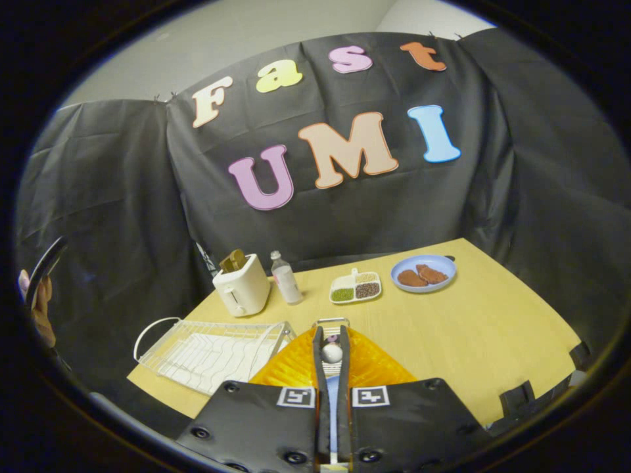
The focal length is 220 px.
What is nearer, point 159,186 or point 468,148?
point 468,148

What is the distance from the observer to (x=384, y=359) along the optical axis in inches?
3.48

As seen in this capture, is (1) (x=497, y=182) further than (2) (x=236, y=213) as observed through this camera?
No

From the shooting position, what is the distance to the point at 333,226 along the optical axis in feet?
3.015

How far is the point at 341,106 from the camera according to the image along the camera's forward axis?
0.748 meters

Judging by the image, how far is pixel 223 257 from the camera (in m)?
1.098

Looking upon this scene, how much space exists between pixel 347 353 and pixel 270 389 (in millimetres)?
52

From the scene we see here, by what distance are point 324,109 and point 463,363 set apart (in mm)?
1059

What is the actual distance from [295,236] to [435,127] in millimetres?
825

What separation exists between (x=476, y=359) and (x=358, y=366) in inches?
15.02

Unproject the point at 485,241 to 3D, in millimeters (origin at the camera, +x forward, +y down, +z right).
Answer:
(730, 16, 740)

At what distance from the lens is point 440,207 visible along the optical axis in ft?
2.502

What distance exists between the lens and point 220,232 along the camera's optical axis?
1.058m

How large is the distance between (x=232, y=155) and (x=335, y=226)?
64.0 centimetres

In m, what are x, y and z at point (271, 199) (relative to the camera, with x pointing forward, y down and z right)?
(0.950, -0.193, -0.202)

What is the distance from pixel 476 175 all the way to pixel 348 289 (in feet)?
2.401

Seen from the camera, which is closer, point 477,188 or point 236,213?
point 477,188

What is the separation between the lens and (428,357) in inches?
12.47

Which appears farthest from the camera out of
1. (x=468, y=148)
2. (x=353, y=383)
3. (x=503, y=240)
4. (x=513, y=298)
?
(x=503, y=240)

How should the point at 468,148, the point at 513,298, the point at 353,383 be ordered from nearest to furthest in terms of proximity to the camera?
the point at 353,383
the point at 513,298
the point at 468,148

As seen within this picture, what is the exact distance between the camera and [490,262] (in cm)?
50.7

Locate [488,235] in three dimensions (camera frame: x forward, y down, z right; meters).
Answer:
(0.719, -0.015, 0.746)

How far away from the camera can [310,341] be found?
11.6 cm
